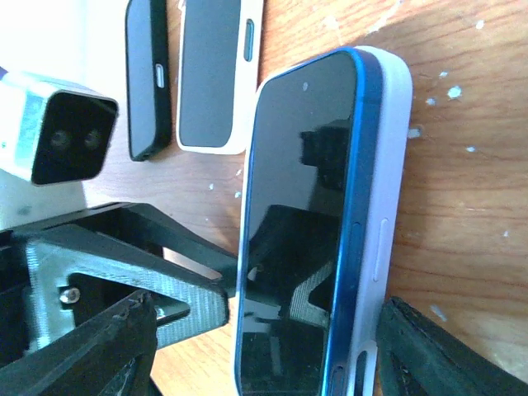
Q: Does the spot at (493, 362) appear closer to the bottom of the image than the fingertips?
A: Yes.
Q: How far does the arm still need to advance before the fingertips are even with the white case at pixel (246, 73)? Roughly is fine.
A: Roughly 0.09 m.
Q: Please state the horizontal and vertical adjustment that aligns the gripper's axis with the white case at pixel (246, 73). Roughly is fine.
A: Left: 0.01 m, then up: 0.05 m.
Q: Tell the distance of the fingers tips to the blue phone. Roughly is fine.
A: Roughly 0.05 m.
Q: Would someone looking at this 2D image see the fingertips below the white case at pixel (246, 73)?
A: Yes.
